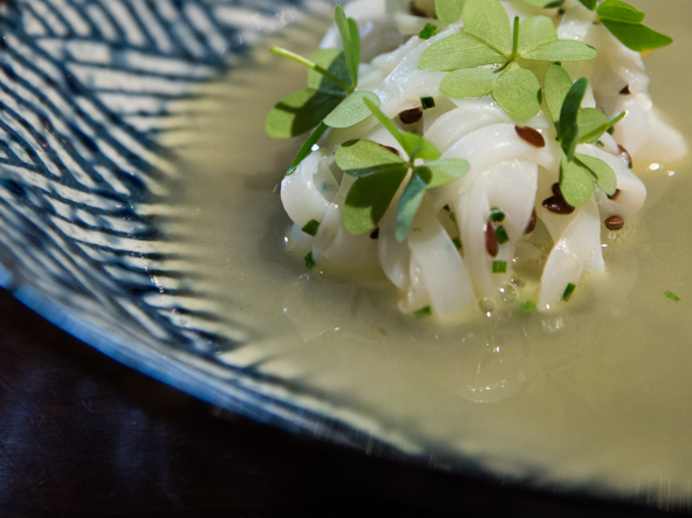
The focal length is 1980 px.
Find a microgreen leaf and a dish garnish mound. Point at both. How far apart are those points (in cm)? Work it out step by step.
Microgreen leaf: at (458, 53), depth ≈ 27.0 cm
Dish garnish mound: at (472, 122), depth ≈ 26.1 cm
Gap across the image ≈ 0.9 cm
Depth gap = 27.0 - 26.1 = 0.9 cm
Total distance = √(gap across the image² + depth gap²) = √(0.9² + 0.9²) = 1.3 cm
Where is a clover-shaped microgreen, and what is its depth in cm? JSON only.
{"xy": [499, 56], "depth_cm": 27.0}
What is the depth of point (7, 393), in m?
0.26
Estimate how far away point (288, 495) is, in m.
0.24
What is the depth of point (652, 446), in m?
0.24
